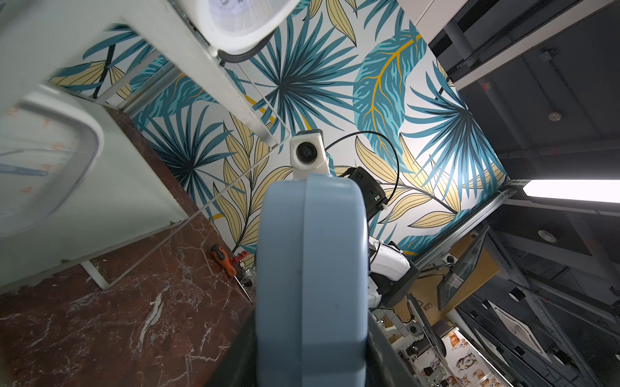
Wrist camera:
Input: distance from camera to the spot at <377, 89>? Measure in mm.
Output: 752 millimetres
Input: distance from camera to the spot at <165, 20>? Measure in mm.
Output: 61 millimetres
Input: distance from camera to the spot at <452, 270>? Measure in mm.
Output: 633 millimetres
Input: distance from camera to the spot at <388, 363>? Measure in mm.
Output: 63 millimetres
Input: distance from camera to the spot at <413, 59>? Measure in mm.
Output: 748 millimetres
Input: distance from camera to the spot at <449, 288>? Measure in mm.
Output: 682 millimetres
